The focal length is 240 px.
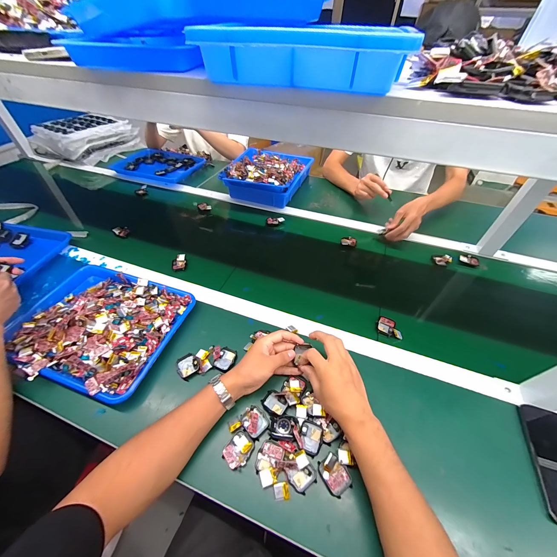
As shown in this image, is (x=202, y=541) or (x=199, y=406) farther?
(x=202, y=541)

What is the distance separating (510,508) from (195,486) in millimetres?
445

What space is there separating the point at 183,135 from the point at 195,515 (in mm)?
1367

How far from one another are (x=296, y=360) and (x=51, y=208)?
148.6 cm

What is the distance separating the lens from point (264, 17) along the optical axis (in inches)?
13.43

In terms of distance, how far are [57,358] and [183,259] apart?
1.071 feet

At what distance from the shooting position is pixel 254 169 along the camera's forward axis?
0.849 m

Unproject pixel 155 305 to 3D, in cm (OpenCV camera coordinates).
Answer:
(-27.2, 5.9, 53.6)

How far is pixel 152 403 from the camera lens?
16.84 inches

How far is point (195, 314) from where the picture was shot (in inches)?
20.88

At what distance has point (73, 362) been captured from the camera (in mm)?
435

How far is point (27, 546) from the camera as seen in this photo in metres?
0.251

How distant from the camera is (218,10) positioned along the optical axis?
0.286 metres

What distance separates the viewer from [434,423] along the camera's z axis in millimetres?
409

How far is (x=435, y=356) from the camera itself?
1038 mm

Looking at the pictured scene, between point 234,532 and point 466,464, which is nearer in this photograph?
point 466,464

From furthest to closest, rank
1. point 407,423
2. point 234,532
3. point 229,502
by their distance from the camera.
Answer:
point 234,532
point 407,423
point 229,502

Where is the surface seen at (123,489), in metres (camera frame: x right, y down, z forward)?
(-0.195, 0.266, 0.306)

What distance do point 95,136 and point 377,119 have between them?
1.278m

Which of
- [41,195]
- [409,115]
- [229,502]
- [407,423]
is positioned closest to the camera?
[409,115]

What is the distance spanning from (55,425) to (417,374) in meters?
0.723

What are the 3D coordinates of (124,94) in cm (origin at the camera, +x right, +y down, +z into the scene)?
(-21.2, -25.2, 33.3)

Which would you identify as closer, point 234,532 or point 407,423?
point 407,423
